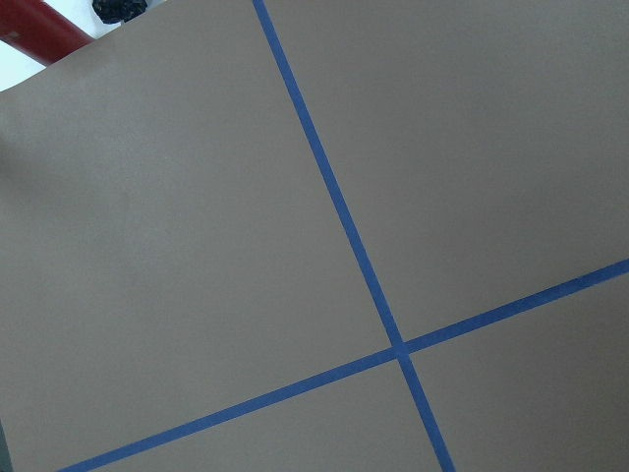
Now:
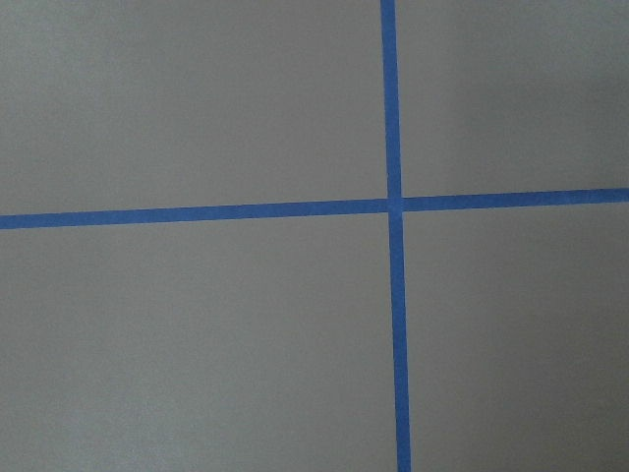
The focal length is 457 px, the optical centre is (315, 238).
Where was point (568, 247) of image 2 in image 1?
[563, 339]
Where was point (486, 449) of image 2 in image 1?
out of view
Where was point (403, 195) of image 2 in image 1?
[404, 340]
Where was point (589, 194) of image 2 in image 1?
[561, 288]
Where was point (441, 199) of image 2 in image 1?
[436, 333]
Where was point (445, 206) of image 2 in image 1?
[442, 338]
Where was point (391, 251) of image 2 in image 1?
[412, 390]
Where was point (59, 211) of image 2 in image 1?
[147, 436]
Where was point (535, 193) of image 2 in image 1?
[513, 303]
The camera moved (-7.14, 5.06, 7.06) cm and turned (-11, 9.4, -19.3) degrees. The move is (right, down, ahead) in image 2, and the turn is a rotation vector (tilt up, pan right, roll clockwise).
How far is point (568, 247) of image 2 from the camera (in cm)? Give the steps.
Same point in image 1: (563, 339)
Lens distortion: small
With the camera's turn undone = (563, 339) rotated by (11, -9.4, 19.3) degrees = (440, 304)
Parallax in x = 440 - 568 = -128 px
Pixels from centre = 440 - 315 = 125 px
Depth = (focal length * move right - pixels from centre * move ahead) / parallax = (457 * (-7.14) - 125 * 7.06) / (-128) = (-3262.98 - 882.5) / (-128) = -4145.48 / (-128) = 32.4 cm
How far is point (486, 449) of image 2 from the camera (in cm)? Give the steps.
Same point in image 1: out of view, so can't triangulate
Estimated depth: about 33.3 cm
